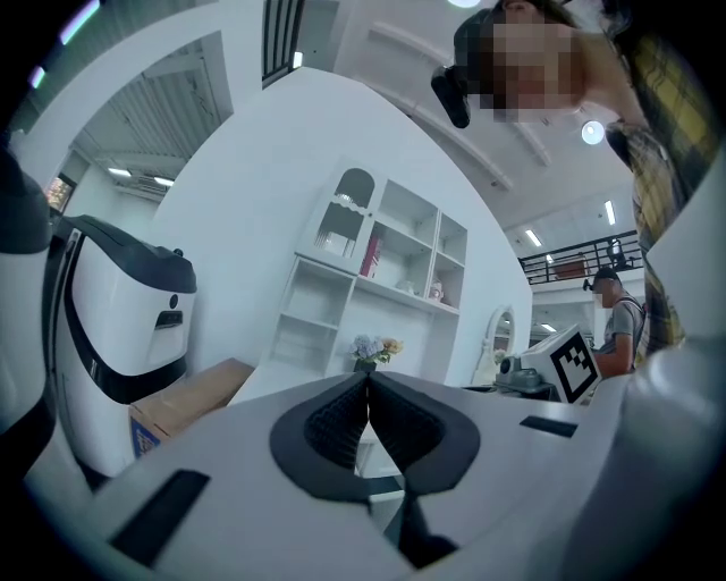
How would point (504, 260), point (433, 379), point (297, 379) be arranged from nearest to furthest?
point (297, 379)
point (433, 379)
point (504, 260)

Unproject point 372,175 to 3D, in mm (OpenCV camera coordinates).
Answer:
(53, -644, 866)

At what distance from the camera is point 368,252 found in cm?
89.3

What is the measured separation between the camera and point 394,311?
3.609ft

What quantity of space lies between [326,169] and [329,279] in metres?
0.789

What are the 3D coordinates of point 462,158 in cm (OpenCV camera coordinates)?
(277.8, -367.1, 372.1)

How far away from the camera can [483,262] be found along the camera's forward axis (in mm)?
1487

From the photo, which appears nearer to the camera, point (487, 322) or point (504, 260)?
point (487, 322)

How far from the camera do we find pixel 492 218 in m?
1.686

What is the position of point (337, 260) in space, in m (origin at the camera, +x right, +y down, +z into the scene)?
(-0.115, -0.126, 0.750)

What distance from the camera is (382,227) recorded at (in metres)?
0.897

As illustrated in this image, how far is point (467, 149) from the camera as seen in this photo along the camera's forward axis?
3.589 meters

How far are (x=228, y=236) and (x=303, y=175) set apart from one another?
61.5cm

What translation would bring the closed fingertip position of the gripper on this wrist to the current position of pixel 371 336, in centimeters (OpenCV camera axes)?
(4.3, 24.1, 92.2)

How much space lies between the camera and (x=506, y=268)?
1.656m

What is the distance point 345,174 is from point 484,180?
555.7 cm

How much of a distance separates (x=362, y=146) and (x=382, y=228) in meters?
0.875

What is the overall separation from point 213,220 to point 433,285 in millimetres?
1446

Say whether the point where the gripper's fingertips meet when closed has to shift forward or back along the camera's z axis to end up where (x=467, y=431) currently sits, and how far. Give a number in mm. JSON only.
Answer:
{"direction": "back", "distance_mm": 68}

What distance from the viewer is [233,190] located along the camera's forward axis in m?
0.835

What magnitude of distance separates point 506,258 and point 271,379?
2.448 metres

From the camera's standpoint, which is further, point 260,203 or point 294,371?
point 260,203

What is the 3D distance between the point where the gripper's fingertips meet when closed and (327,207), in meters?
0.811

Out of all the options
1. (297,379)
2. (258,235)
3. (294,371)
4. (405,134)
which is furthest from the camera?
(405,134)

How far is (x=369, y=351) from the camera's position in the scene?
27.94 inches

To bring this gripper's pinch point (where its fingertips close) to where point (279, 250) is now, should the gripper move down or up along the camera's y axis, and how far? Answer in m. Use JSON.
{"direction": "up", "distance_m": 0.272}

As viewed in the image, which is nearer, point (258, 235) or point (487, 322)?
point (258, 235)
